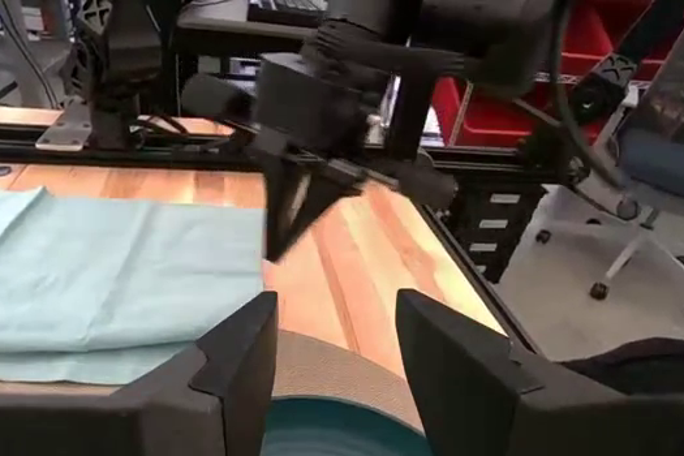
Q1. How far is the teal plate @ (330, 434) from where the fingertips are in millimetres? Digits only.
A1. 159

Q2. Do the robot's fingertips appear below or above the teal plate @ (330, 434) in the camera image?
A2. above

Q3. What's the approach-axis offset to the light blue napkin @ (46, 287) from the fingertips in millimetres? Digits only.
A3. 199

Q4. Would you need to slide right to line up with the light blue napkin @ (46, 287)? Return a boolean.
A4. false

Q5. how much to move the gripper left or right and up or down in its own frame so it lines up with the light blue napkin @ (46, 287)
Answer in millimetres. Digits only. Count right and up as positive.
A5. [-211, -93]

